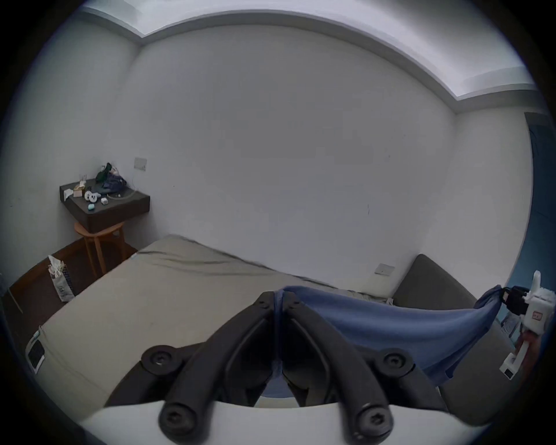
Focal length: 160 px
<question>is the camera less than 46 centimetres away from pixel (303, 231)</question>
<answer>No</answer>
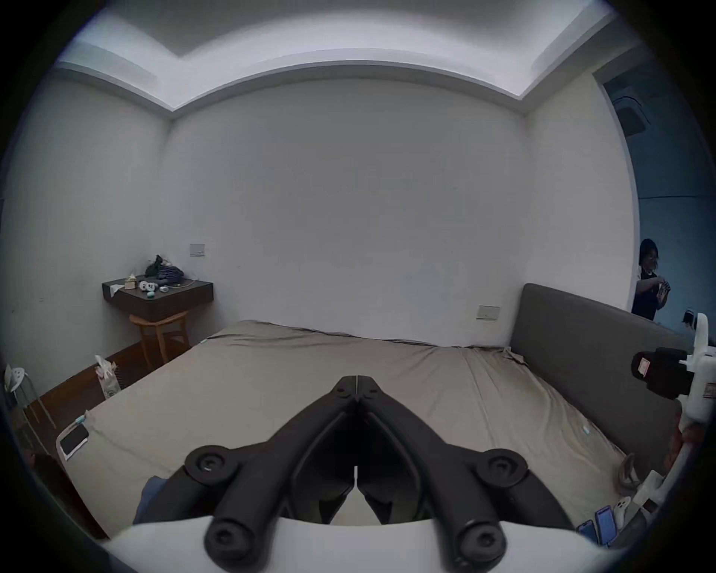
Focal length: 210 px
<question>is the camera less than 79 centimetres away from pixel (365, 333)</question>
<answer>No</answer>
